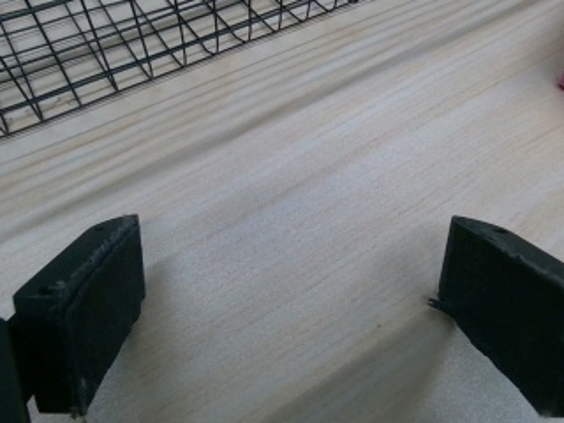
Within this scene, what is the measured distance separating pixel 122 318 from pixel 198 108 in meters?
0.083

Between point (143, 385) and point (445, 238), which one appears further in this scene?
point (445, 238)

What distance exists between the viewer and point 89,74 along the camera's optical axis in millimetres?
141

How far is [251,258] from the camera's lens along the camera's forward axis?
0.359 feet

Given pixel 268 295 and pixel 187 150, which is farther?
pixel 187 150

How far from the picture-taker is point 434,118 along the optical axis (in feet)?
0.456

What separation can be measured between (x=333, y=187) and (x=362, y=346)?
4.8 centimetres

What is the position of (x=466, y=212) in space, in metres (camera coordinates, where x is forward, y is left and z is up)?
(0.121, -0.057, 0.000)

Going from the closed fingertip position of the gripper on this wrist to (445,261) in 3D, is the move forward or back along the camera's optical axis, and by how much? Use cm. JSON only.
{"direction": "back", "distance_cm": 2.1}

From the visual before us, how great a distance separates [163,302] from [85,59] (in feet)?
0.344

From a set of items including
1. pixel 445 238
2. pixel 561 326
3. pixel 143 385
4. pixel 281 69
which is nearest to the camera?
pixel 561 326

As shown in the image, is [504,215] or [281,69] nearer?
[504,215]

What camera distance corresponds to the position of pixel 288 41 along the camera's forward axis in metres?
0.154

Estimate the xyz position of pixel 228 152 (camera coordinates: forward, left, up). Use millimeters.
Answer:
(126, 18, 20)

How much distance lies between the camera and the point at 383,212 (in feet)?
0.392

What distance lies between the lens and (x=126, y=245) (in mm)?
78

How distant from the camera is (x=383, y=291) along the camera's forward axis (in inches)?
4.24

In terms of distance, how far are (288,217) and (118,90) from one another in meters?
0.079

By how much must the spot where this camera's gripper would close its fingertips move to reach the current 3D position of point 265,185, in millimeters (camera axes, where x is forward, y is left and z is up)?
(8, 9, 15)

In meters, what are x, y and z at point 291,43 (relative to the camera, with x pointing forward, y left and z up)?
(0.153, -0.004, 0.067)

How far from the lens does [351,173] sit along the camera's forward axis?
0.125 meters

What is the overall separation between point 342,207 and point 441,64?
78 mm

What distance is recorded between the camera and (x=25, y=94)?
127 millimetres

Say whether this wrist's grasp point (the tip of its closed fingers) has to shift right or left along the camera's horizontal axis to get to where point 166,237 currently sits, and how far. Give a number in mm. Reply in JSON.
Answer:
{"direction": "left", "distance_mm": 37}

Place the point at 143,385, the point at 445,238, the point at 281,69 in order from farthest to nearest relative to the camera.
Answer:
the point at 281,69
the point at 445,238
the point at 143,385

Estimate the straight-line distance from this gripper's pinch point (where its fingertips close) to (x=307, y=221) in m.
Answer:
0.007
